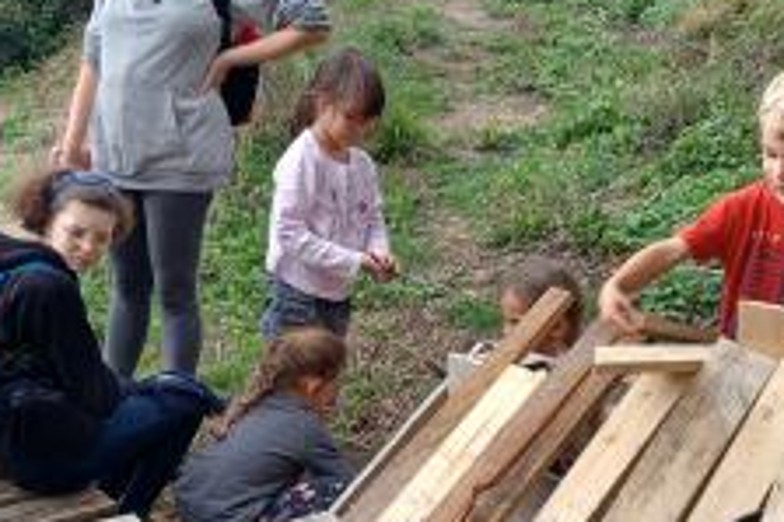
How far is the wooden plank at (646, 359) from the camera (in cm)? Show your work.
Opposite edges: (593, 359), (708, 359)
Actual size ≈ 27.6 cm
Size in pixels = 708 − 593 = 115 px
Focal length ≈ 1270 px
Depth = focal length × actual size / size in pixels = 1270 × 27.6 / 115 = 304.8 cm
